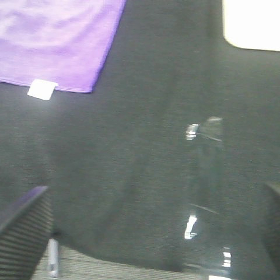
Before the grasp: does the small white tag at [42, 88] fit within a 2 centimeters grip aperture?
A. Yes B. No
B

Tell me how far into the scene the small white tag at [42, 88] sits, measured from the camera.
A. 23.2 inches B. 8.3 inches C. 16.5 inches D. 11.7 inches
C

